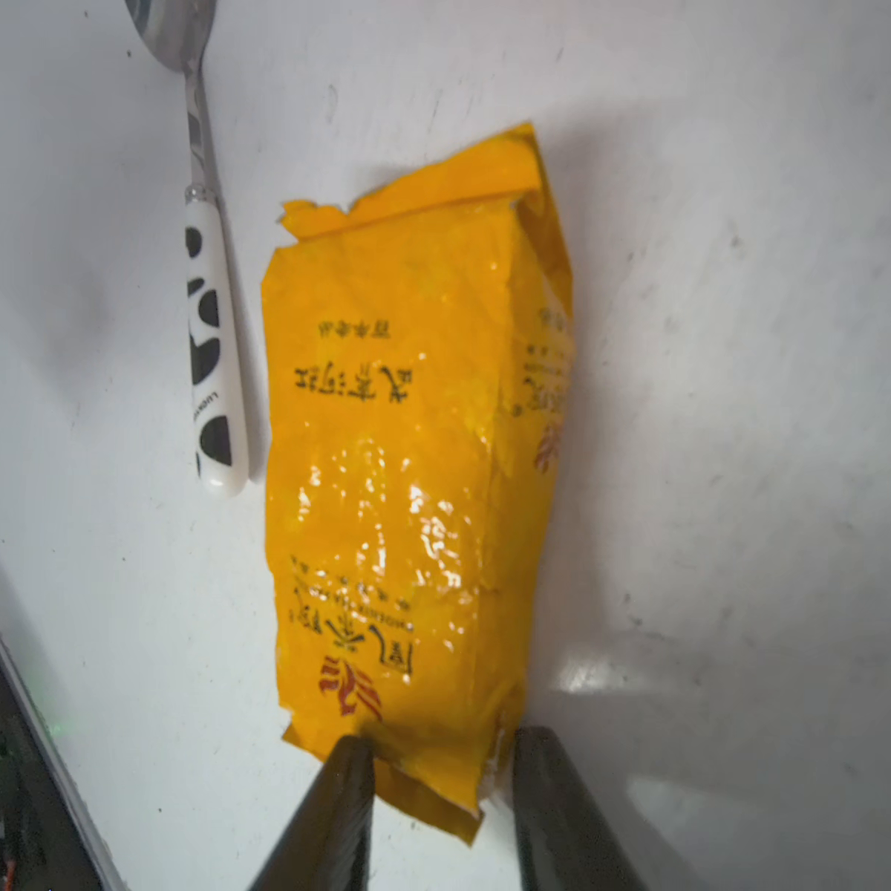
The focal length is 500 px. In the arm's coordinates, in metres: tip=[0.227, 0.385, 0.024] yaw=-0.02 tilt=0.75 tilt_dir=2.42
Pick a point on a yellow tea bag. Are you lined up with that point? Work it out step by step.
Yellow tea bag: at (418, 289)
Where the gripper would land if lowered straight down: (412, 742)
Offset right in the picture ≈ 0.008 m
Offset up in the picture ≈ 0.075 m
Picture right, in the arm's axes = (cos(yaw), sin(yaw)) = (cos(-0.02), sin(-0.02)) = (1.000, -0.020)
Picture up, in the arm's axes = (-sin(yaw), cos(yaw)) = (0.020, 1.000)
Move = offset right × picture right + offset up × picture up = 0.008 × (1.000, -0.020) + 0.075 × (0.020, 1.000) = (0.009, 0.075) m
New position = tip + move = (0.227, 0.385) + (0.009, 0.075) = (0.236, 0.460) m
Length of the move = √(0.009² + 0.075²) = 0.076 m
Lined up (within 0.02 m)? 0.076 ≥ 0.02, so no
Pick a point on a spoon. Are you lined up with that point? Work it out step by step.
Spoon: at (215, 413)
Where the gripper would land if lowered straight down: (412, 742)
Offset right in the picture ≈ -0.066 m
Offset up in the picture ≈ 0.060 m
Picture right, in the arm's axes = (cos(yaw), sin(yaw)) = (cos(-0.02), sin(-0.02)) = (1.000, -0.020)
Picture up, in the arm's axes = (-sin(yaw), cos(yaw)) = (0.020, 1.000)
Move = offset right × picture right + offset up × picture up = -0.066 × (1.000, -0.020) + 0.060 × (0.020, 1.000) = (-0.065, 0.061) m
New position = tip + move = (0.227, 0.385) + (-0.065, 0.061) = (0.162, 0.446) m
Length of the move = √((-0.065)² + 0.061²) = 0.089 m
Lined up (within 0.02 m)? 0.089 ≥ 0.02, so no
